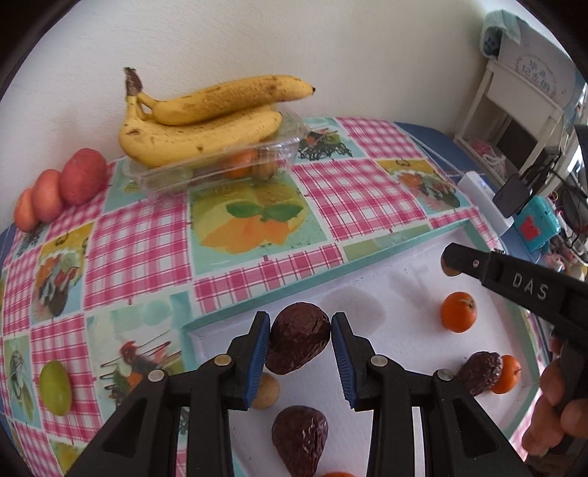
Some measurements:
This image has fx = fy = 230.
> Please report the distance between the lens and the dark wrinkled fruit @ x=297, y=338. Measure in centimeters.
11.1 cm
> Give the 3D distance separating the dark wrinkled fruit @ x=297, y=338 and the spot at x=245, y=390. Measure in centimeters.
5.2 cm
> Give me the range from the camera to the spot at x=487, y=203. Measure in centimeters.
24.9 cm
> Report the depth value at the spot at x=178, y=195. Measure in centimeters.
21.1 cm
